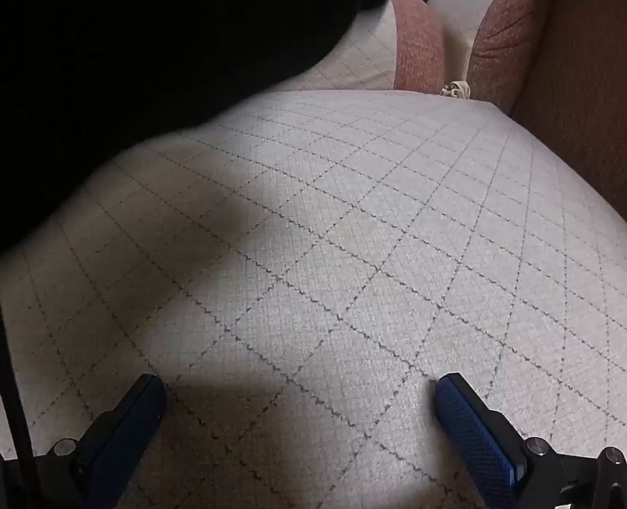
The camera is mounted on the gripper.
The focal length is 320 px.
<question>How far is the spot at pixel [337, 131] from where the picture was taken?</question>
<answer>0.281 m</answer>
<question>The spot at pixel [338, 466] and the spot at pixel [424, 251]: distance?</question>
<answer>0.121 m</answer>
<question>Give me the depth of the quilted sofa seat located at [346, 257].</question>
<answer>0.166 m</answer>
